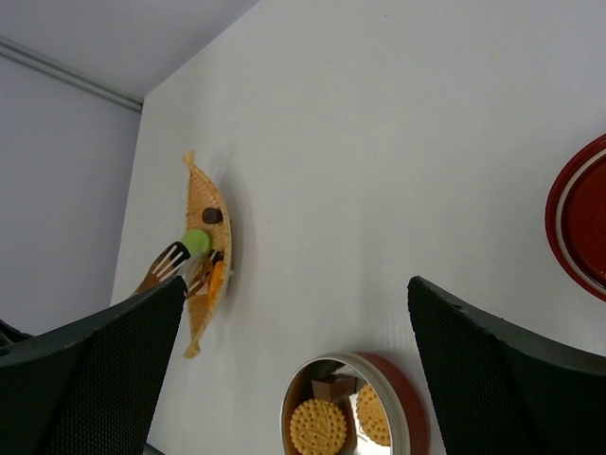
depth of the red lid at pixel (582,223)
a: 23.8 centimetres
b: 64.5 centimetres
c: 39.2 centimetres
a: 23.8 centimetres
Which one is less deep in the scene, the spot at (131,422) or the spot at (239,347)?
a: the spot at (239,347)
b: the spot at (131,422)
b: the spot at (131,422)
Which is nearer to the camera, would you say: the spot at (516,170) or the spot at (422,282)?
a: the spot at (516,170)
b: the spot at (422,282)
b: the spot at (422,282)
